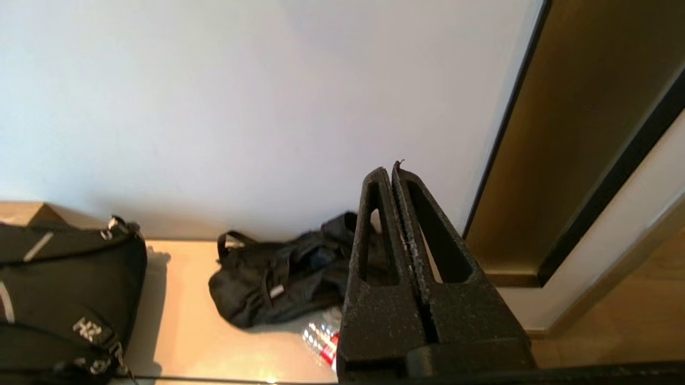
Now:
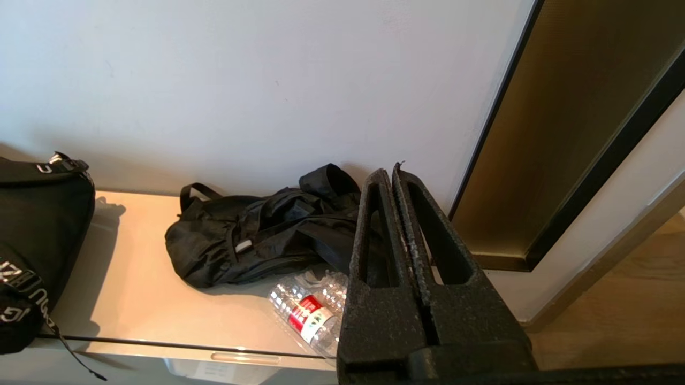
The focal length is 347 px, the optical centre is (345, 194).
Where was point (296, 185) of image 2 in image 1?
[318, 229]
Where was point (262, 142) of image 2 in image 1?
[286, 196]
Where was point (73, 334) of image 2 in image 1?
[141, 374]
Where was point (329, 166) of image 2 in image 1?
[347, 214]
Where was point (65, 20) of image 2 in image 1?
[120, 117]
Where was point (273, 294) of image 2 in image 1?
[305, 332]
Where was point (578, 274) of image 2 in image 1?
[589, 287]
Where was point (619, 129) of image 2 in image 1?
[608, 166]
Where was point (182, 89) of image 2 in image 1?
[216, 160]
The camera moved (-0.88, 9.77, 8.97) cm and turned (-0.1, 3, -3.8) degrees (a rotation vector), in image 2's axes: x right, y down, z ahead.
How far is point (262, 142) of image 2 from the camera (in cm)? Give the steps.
In image 1: (286, 196)
Lens distortion: small
Without the rotation = (286, 196) rotated by (0.1, -3, 3.8) degrees = (267, 191)
Shift in y = 191 - 142 = 49 px
Pixels from centre = 191 - 194 = -3 px
Depth = (focal length · move down - pixels from centre · move ahead) / shift = (347 · 9.77 - (-3) · 8.97) / 49 = (3390.19 - (-26.91)) / 49 = 3417.1 / 49 = 69.7 cm
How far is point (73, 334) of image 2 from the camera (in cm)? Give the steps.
In image 1: (141, 374)
Lens distortion: small
Without the rotation = (141, 374) rotated by (0.1, -3, 3.8) degrees = (104, 364)
Shift in x = 104 - 73 = 31 px
Pixels from centre = 104 - 345 = -241 px
Depth = (focal length · move right - pixels from centre · move ahead) / shift = (347 · (-0.88) - (-241) · 8.97) / 31 = (-305.36 - (-2161.77)) / 31 = 1856.41 / 31 = 59.9 cm
